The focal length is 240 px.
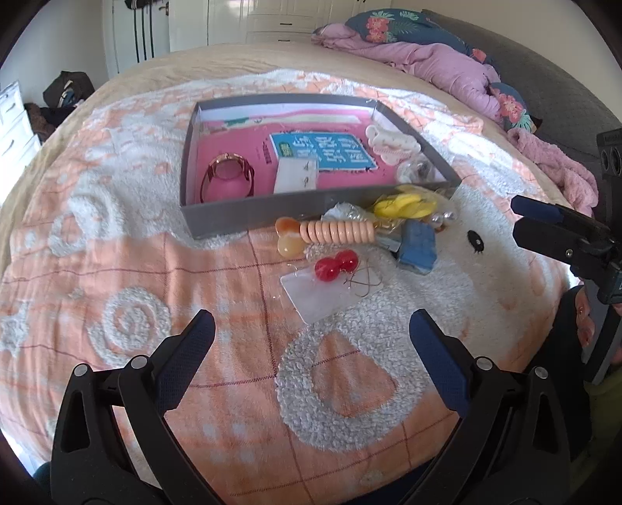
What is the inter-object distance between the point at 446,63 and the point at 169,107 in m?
1.170

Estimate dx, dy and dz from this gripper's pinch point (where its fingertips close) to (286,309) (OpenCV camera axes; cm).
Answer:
(-1.6, 0.7, 2.6)

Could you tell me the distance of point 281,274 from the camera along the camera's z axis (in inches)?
6.79

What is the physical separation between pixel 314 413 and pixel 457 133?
1.788 feet

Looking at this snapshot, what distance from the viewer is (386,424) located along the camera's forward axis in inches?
4.72

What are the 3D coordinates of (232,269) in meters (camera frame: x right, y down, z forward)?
(-0.058, 0.016, 0.170)

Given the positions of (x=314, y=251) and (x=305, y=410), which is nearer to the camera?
(x=305, y=410)

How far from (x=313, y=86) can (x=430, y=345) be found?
52.2 cm

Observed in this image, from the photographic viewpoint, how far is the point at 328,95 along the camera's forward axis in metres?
0.332

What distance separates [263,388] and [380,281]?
0.116 m

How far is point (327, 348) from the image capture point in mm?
147

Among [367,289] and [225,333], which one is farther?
[367,289]

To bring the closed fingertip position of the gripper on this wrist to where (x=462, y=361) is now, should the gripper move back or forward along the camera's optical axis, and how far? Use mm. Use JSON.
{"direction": "back", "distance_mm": 66}

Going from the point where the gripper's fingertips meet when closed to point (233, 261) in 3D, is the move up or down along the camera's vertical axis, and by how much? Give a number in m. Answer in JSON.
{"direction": "up", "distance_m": 0.024}

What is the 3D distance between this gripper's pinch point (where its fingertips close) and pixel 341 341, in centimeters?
4.0

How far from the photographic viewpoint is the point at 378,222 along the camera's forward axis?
0.571 feet

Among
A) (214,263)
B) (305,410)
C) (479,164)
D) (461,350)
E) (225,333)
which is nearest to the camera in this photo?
(461,350)

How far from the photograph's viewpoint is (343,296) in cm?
16.6

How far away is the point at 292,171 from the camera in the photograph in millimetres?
237

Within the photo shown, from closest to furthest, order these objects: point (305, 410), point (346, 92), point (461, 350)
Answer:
point (461, 350) < point (305, 410) < point (346, 92)

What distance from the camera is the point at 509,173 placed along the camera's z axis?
0.382 metres

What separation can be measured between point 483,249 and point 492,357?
0.426 ft

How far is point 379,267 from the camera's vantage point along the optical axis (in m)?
0.189

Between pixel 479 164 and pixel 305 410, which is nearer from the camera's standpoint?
pixel 305 410

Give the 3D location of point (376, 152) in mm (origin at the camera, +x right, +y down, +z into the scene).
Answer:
(85, -122, 284)

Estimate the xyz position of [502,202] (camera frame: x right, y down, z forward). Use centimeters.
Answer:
(29.9, -7.0, 28.1)

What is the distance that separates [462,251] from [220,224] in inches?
9.49
